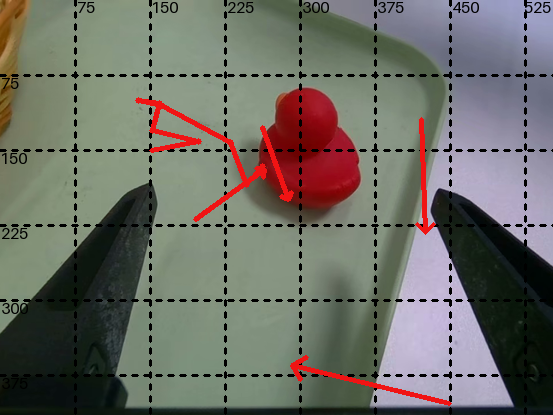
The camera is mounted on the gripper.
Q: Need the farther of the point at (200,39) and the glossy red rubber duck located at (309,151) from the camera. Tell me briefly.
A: The point at (200,39), I'd say.
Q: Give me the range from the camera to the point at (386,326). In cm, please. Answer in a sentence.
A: It's roughly 14.7 cm from the lens.
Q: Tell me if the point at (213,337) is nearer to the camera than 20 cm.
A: Yes.
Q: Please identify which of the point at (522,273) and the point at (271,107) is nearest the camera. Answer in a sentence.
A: Pretty sure it's the point at (522,273).
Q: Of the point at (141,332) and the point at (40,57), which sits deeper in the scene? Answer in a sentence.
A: That's the point at (40,57).
